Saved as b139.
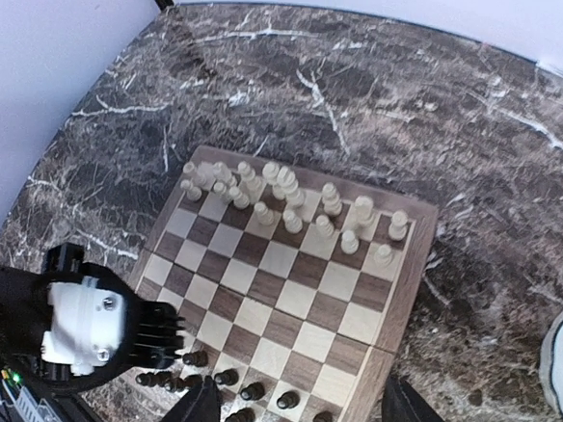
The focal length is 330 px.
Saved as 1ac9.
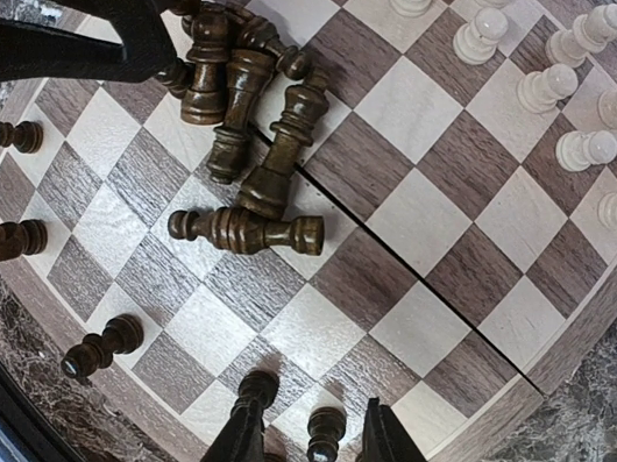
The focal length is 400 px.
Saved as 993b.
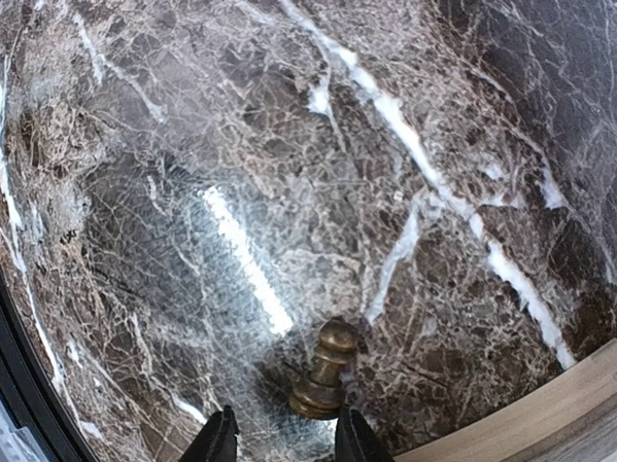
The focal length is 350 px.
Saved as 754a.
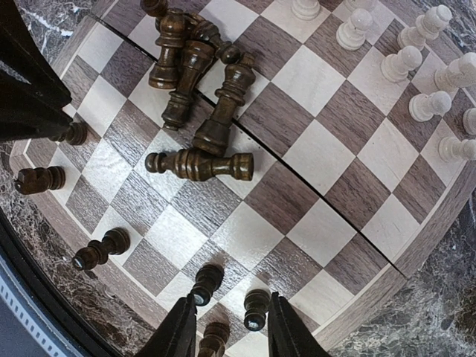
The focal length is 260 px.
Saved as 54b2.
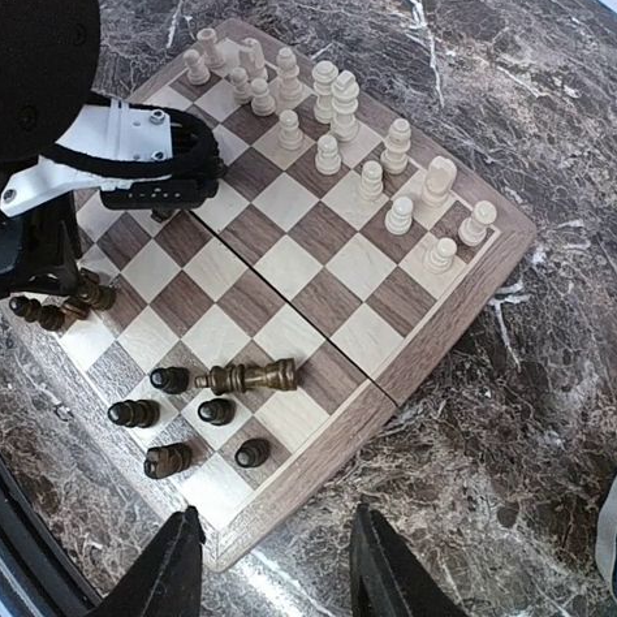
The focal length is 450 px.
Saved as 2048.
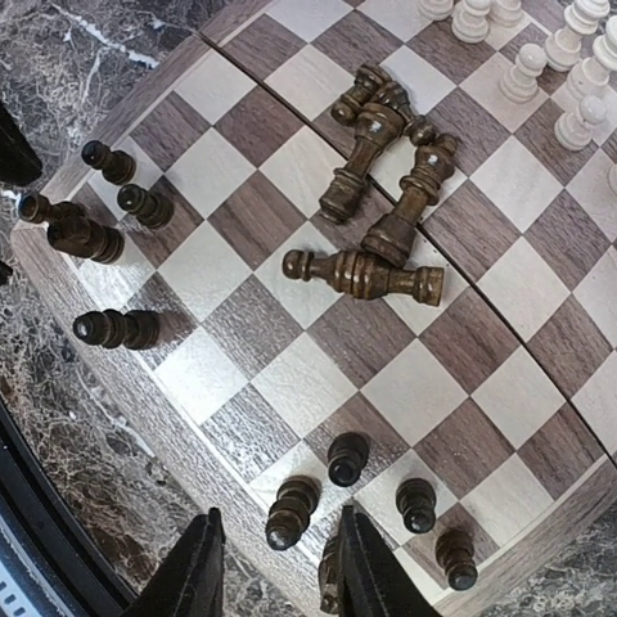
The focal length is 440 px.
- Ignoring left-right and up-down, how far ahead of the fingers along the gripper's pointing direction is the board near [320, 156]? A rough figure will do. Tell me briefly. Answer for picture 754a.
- Roughly 6 centimetres.
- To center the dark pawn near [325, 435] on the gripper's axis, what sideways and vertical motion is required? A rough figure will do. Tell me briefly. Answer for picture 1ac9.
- You'd go 0 centimetres right and 4 centimetres down.
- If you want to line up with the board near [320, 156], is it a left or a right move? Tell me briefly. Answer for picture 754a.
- Right, judging by the image.
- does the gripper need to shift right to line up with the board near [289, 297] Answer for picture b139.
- No
